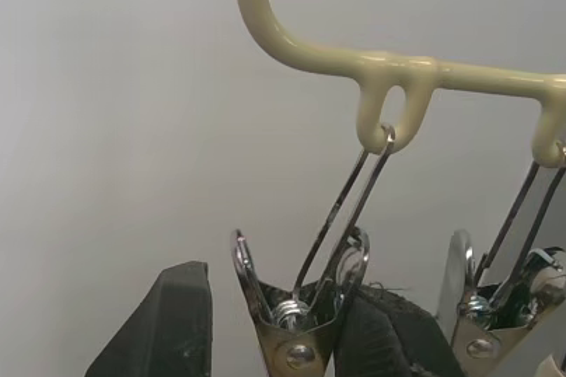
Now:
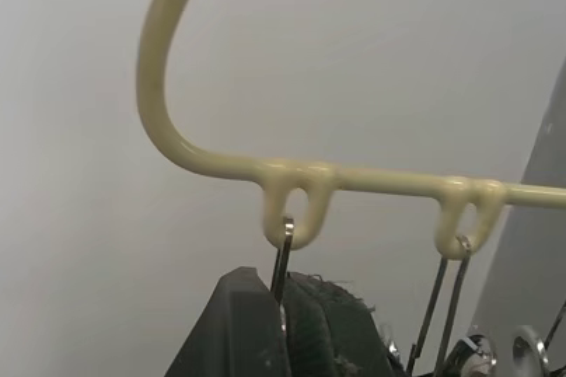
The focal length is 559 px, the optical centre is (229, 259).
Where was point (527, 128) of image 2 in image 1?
hidden
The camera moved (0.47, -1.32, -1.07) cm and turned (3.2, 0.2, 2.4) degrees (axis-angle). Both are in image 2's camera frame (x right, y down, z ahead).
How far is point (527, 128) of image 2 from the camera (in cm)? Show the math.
Same point in image 1: hidden, so can't triangulate
Estimated depth: about 91.0 cm
